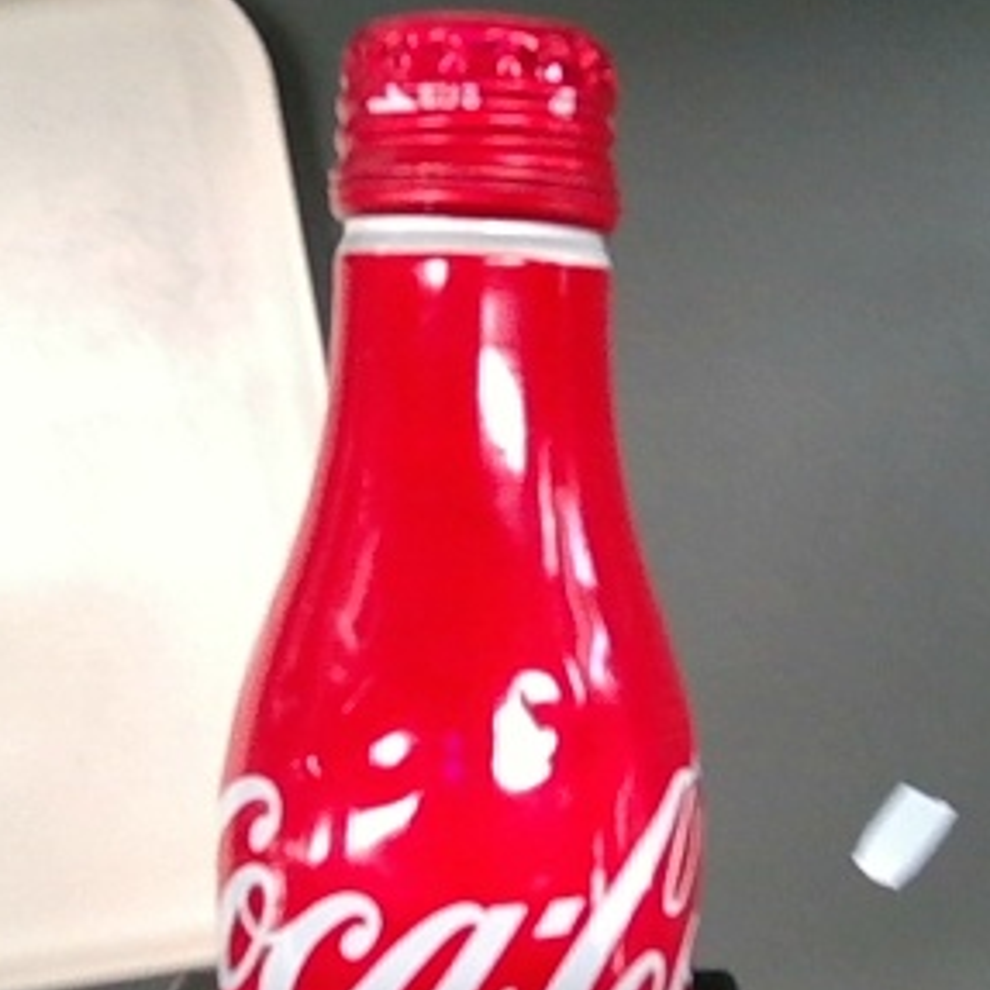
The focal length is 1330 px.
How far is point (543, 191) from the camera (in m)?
0.113
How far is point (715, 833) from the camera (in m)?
0.388
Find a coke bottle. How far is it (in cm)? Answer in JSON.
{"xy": [457, 753], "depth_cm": 11.0}
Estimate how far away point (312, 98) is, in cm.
34.2
